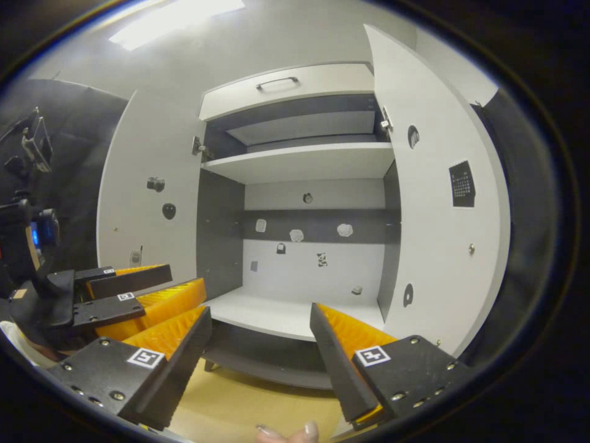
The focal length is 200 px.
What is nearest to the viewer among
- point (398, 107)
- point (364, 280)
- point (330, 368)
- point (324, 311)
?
point (330, 368)

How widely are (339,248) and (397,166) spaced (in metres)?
0.374

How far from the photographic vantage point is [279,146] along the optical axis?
2.204 ft

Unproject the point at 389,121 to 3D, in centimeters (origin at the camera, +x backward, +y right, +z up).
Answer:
(-28.6, 18.3, 20.4)

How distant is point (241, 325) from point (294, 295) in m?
0.295

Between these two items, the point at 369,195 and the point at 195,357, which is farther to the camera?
the point at 369,195

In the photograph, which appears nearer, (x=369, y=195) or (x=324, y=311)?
(x=324, y=311)

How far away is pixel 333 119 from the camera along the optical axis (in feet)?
1.575

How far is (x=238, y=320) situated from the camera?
0.398 meters

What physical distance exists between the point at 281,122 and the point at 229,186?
29.0 cm

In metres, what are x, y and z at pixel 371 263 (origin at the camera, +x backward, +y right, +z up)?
(-0.571, 0.245, -0.143)

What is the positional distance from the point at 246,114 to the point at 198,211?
0.329 metres

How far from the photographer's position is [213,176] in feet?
1.734

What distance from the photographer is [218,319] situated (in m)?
0.399

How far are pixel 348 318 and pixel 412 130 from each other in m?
0.253

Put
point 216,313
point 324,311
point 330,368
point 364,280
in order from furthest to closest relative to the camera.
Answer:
1. point 364,280
2. point 216,313
3. point 324,311
4. point 330,368

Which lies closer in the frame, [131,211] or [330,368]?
[330,368]

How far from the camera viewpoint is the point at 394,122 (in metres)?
0.260

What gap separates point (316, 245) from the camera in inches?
24.90

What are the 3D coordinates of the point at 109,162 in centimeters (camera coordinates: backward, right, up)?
(-19.7, -29.5, 11.6)

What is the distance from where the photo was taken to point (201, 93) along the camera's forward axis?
1.386 feet

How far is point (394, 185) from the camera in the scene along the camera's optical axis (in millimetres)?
408

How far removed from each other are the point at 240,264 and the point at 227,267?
0.083 meters
